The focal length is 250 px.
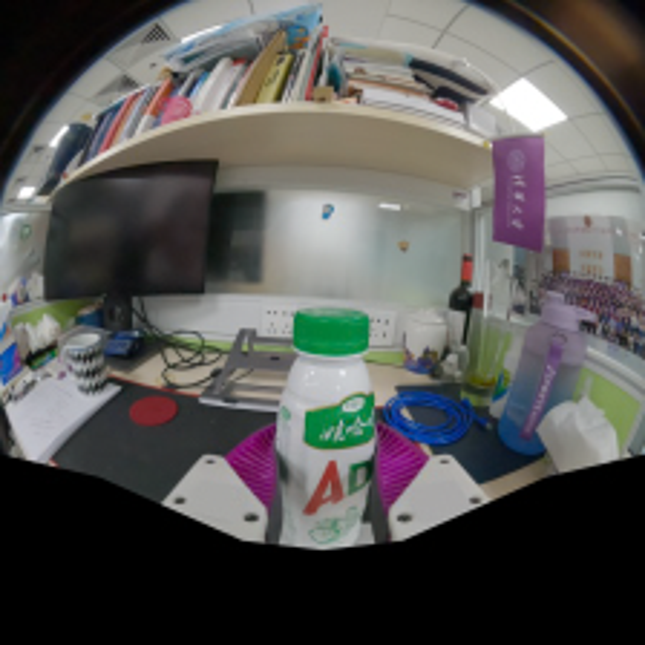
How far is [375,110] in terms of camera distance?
28.0cm

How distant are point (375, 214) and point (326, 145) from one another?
215 millimetres

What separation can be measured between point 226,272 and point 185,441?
0.426m

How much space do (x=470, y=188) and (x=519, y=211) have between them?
0.985 feet

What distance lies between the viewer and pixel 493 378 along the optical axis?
0.363 m

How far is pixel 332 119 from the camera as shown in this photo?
30.5 centimetres

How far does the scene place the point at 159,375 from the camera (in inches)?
17.00

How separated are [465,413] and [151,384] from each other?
0.572m

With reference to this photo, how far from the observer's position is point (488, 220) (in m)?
0.483

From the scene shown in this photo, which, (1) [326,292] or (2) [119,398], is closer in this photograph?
(2) [119,398]

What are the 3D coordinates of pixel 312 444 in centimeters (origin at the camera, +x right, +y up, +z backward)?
(-0.5, -5.2, -9.6)

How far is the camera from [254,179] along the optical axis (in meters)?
0.524

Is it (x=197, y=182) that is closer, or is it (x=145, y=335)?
(x=197, y=182)

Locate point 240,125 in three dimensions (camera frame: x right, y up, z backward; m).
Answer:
(-0.143, 0.336, -0.312)

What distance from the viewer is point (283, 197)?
0.548 metres

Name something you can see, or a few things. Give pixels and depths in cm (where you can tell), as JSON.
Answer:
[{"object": "white plastic bottle", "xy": [329, 433], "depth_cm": 9.5}, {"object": "bookshelf", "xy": [260, 116], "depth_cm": 29.0}, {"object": "desk", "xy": [174, 433], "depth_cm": 27.4}, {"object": "striped mug", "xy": [84, 361]}, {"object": "monitor", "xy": [131, 231], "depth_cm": 41.8}, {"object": "clear plastic cup", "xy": [485, 361]}]

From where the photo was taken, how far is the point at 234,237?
0.565 metres

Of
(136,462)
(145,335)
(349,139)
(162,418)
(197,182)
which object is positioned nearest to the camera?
(136,462)
